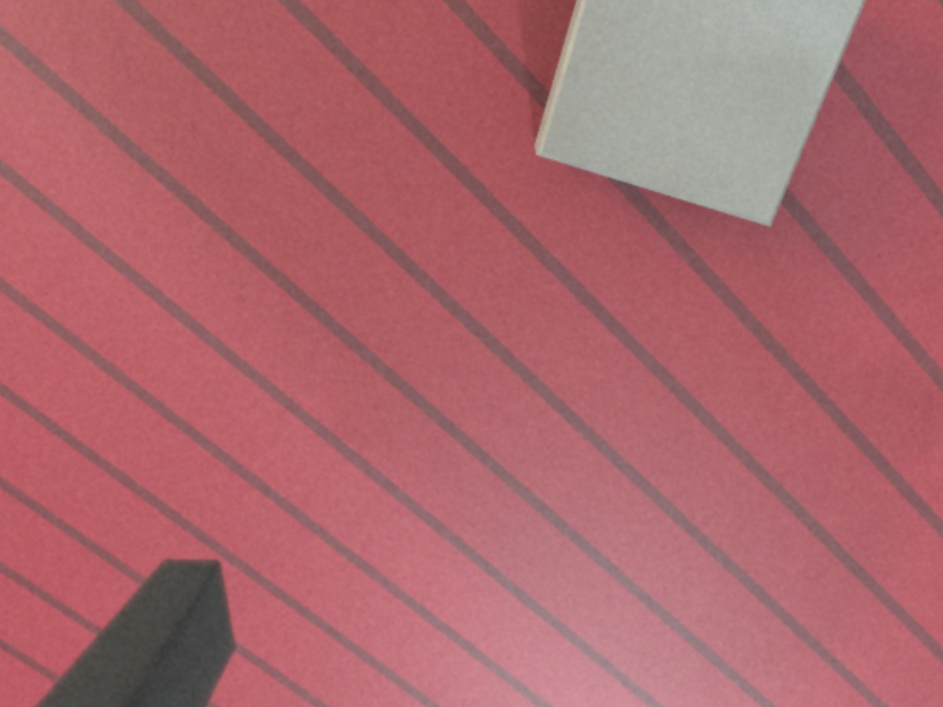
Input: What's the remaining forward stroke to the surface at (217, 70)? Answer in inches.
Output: The surface at (217, 70) is 5 in ahead.
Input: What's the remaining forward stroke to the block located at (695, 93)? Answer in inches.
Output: The block located at (695, 93) is 4 in ahead.
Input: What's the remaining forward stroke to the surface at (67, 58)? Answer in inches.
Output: The surface at (67, 58) is 5 in ahead.
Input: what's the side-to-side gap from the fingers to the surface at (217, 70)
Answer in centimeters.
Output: 8 cm to the left.
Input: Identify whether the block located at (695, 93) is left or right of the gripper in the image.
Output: Right.
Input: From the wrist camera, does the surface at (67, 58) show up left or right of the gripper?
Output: Left, as far as I can tell.
